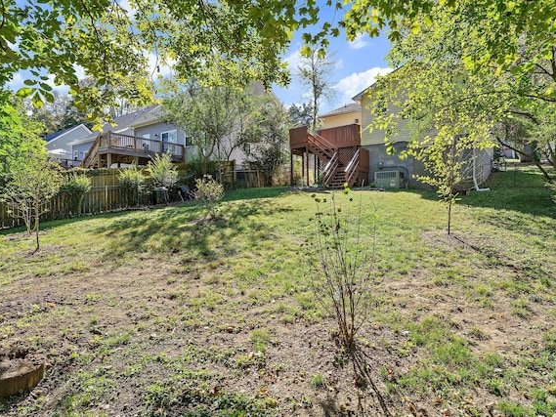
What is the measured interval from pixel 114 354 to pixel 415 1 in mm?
4846

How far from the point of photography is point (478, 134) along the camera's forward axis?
260 inches

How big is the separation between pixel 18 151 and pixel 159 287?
811 centimetres

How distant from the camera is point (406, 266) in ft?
18.6

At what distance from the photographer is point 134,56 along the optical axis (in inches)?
205

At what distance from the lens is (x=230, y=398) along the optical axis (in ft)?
8.67

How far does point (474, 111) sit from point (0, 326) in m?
8.66

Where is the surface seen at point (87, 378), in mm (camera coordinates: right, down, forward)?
(-1965, 1755, 2881)

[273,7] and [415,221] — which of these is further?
[415,221]

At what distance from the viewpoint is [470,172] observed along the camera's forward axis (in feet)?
45.4

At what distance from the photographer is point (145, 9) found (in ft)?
17.6

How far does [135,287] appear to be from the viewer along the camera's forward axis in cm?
501

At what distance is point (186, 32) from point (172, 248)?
4724 millimetres

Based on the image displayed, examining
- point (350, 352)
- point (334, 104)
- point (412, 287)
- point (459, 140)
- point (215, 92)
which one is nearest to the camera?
point (350, 352)

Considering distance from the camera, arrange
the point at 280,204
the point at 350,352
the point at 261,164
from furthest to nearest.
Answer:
the point at 261,164
the point at 280,204
the point at 350,352

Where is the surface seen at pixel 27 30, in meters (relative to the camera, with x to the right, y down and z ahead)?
(-3.14, -2.23, 3.50)

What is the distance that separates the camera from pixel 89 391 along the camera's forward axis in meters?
2.71

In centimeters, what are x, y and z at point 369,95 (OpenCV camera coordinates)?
(228, -281, 699)

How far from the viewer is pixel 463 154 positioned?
1403cm

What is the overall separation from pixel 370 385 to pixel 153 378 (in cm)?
221

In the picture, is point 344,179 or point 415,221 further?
point 344,179

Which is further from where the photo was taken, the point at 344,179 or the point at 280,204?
the point at 344,179

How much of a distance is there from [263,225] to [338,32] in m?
6.02
